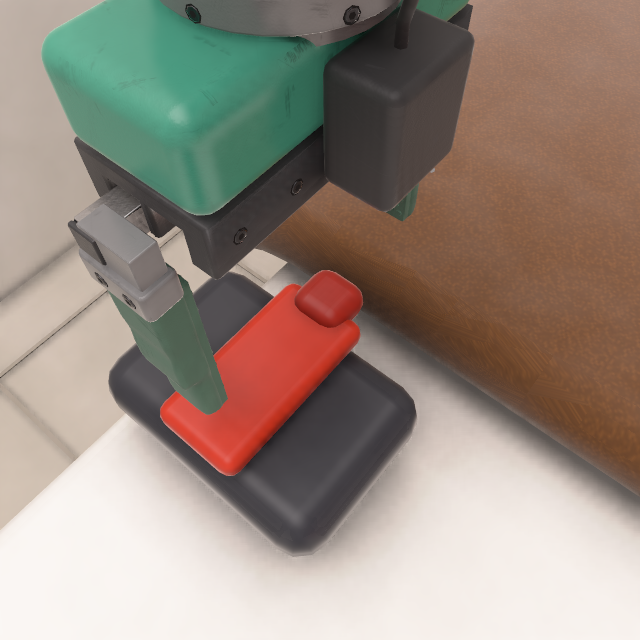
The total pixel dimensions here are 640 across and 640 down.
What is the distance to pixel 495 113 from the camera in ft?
1.234

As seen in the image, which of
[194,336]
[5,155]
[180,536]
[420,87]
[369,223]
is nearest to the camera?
[420,87]

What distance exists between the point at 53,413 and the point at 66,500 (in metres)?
0.910

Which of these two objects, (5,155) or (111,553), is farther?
(5,155)

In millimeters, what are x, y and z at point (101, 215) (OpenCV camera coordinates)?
(-53, -25, 147)

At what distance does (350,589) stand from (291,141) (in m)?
0.212

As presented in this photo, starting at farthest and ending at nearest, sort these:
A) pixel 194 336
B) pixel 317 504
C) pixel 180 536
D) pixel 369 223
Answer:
pixel 369 223 → pixel 180 536 → pixel 317 504 → pixel 194 336

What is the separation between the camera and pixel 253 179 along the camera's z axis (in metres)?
0.136

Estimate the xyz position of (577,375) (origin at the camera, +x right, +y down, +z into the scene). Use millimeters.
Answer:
(119, 26, 280)

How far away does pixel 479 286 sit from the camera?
0.307 m

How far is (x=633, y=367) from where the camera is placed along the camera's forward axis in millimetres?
281

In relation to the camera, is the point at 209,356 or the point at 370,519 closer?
the point at 209,356

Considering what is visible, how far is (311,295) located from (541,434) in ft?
0.465

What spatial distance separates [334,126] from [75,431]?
1090 mm

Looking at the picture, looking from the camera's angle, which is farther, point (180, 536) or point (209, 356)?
point (180, 536)

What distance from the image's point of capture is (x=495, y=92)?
0.387 metres

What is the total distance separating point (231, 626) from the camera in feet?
0.873

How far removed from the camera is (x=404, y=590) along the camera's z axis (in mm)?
273

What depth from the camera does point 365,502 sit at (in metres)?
0.294

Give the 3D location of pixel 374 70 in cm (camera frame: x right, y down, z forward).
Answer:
(1.2, -5.3, 12.9)

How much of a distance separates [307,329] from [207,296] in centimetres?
5.7

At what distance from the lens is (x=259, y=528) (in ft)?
0.816

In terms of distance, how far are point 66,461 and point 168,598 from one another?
896 millimetres
